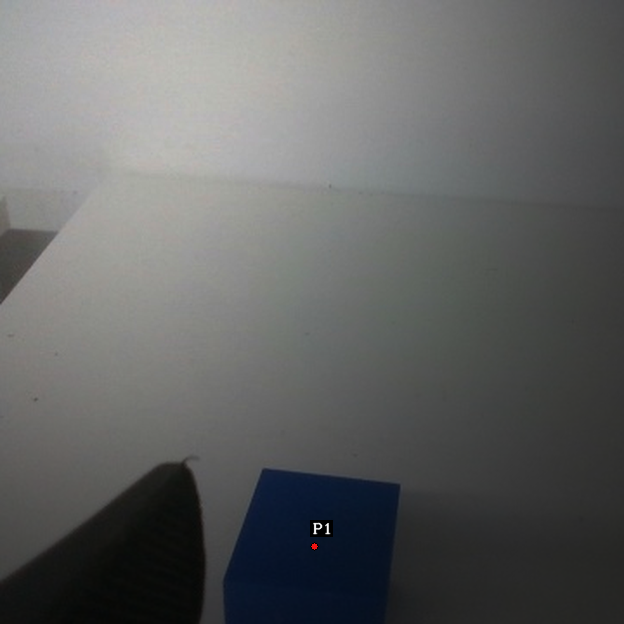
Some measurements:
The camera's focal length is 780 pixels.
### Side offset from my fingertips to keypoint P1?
1.5 in to the left.

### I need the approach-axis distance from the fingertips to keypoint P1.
4.4 in.

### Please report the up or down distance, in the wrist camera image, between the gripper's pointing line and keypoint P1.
3.8 in down.

